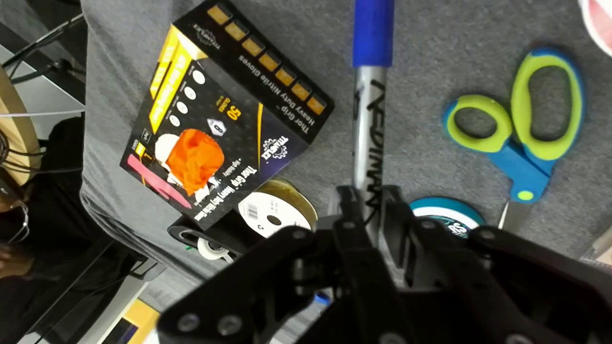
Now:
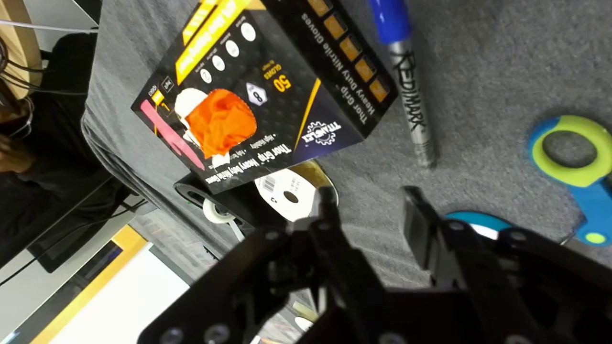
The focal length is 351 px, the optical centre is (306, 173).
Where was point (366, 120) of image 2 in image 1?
[308, 130]
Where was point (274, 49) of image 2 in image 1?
[221, 86]
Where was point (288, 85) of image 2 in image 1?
[238, 113]
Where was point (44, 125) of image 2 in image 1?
[46, 210]
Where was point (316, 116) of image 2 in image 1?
[266, 134]
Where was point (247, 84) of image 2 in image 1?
[208, 119]
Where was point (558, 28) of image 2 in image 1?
[431, 29]
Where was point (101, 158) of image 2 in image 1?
[101, 224]
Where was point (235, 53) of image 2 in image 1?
[193, 96]
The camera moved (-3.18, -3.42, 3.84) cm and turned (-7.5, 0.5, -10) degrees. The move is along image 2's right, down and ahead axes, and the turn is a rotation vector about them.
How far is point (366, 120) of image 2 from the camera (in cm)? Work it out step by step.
Same point in image 1: (308, 130)
Lens distortion: small
With the camera's turn undone = (308, 130) rotated by (7.5, -0.5, 10) degrees = (317, 83)
Shift in x = 317 − 366 = -49 px
Pixels from centre = 317 − 306 = 11 px
Depth = (focal length × move right − pixels from centre × move ahead) ÷ shift = (351 × (-3.18) − 11 × 3.84) ÷ (-49) = (-1116.18 − 42.24) ÷ (-49) = -1158.42 ÷ (-49) = 23.6 cm
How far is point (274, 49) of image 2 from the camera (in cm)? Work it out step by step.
Same point in image 1: (221, 86)
Lens distortion: small
With the camera's turn undone = (221, 86) rotated by (7.5, -0.5, 10) degrees = (235, 21)
Shift in x = 235 − 274 = -39 px
Pixels from centre = 235 − 306 = -71 px
Depth = (focal length × move right − pixels from centre × move ahead) ÷ shift = (351 × (-3.18) − (-71) × 3.84) ÷ (-39) = (-1116.18 − (-272.64)) ÷ (-39) = -843.54 ÷ (-39) = 21.6 cm
